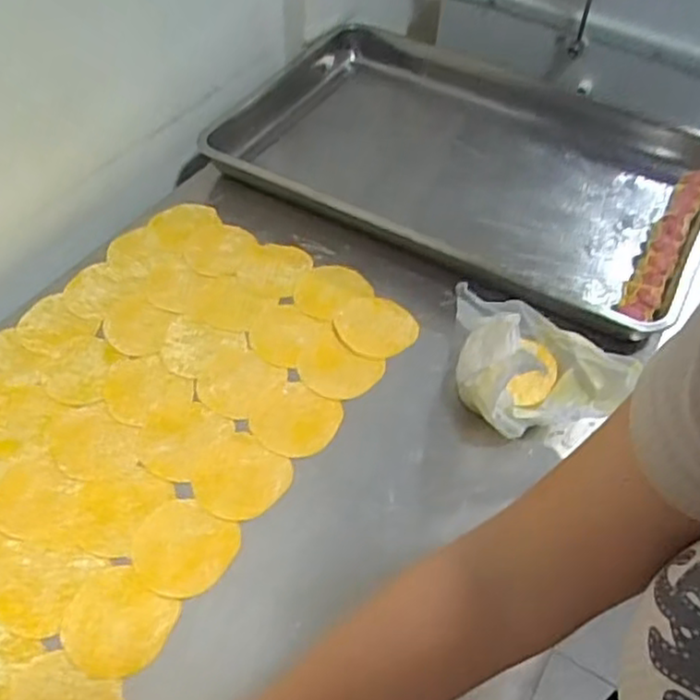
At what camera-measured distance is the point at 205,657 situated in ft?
1.79

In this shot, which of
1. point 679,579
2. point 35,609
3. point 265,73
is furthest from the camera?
point 265,73

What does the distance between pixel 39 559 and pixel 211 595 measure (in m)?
0.14

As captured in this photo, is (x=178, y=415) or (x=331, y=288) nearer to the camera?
(x=178, y=415)

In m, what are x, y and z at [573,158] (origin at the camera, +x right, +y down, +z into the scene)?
(0.289, -0.248, 0.940)

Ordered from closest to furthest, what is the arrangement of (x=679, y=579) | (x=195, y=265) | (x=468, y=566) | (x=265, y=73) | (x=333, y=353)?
(x=679, y=579) < (x=468, y=566) < (x=333, y=353) < (x=195, y=265) < (x=265, y=73)

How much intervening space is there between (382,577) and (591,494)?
0.28 m

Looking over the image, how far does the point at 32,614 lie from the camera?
0.56 meters

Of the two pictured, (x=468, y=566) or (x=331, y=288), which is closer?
(x=468, y=566)

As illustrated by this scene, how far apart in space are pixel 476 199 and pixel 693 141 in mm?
289

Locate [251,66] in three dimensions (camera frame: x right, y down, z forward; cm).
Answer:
(-14.3, -41.4, 105.8)

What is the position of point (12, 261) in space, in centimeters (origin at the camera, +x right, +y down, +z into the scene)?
(-37.6, -9.8, 81.0)

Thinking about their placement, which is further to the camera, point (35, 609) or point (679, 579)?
point (35, 609)

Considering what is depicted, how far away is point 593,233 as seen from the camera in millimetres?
867

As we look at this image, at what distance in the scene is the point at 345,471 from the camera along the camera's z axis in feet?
2.12

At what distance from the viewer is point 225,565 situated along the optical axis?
58.8 cm

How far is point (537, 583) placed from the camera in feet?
1.20

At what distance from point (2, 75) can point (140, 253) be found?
0.722 ft

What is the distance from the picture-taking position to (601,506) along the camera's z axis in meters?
0.35

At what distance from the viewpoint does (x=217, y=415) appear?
68.3 cm

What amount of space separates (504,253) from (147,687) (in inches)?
22.02

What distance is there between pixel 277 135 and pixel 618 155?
44.8 centimetres

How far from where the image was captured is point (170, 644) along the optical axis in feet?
1.80
